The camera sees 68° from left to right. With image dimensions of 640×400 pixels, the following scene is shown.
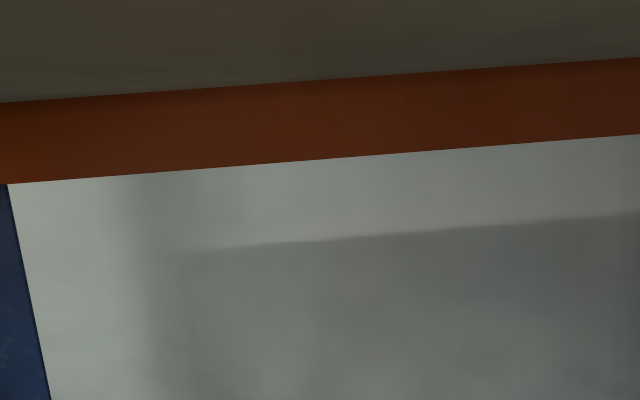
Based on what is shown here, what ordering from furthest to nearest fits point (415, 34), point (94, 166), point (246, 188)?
point (246, 188) > point (94, 166) > point (415, 34)

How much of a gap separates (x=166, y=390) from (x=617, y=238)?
1.092 feet

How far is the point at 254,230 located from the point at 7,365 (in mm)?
150

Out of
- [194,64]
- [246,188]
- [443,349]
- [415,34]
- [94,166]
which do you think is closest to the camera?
[415,34]

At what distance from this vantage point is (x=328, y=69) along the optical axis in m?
0.140

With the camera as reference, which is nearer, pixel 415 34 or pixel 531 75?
pixel 415 34

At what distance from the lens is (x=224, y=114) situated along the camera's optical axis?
196mm

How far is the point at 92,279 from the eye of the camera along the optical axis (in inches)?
12.32

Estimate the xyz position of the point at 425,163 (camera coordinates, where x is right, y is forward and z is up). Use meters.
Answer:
(0.069, 0.311, 0.024)

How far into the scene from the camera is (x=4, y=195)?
0.652 feet

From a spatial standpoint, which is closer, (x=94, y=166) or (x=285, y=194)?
(x=94, y=166)

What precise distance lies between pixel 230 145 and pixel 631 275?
30.3cm

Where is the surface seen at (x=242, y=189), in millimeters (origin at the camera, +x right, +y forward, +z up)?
(-50, 307, 7)

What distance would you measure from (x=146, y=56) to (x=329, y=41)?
1.21 inches

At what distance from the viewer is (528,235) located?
325 millimetres

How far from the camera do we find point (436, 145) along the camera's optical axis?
20.3 cm

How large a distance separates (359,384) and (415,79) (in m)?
0.232

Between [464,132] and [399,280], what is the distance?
0.149 metres

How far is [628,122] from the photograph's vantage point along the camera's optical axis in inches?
8.13

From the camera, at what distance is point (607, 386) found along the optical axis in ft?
1.155

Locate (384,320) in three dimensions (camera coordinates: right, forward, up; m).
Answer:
(0.045, 0.331, -0.084)

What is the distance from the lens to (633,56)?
0.193 m

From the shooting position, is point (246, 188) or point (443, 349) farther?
point (443, 349)
